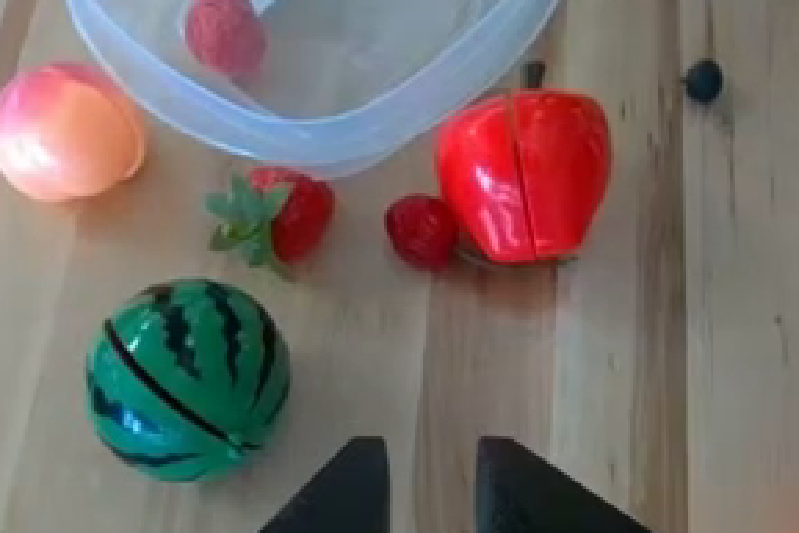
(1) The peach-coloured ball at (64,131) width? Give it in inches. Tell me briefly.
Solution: Just about 2.0 inches.
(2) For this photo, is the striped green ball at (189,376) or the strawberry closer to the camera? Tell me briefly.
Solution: Looks like the striped green ball.
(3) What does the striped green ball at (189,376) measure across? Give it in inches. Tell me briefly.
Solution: Roughly 2.3 inches.
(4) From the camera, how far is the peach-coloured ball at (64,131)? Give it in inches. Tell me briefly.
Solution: Somewhere near 12.1 inches.
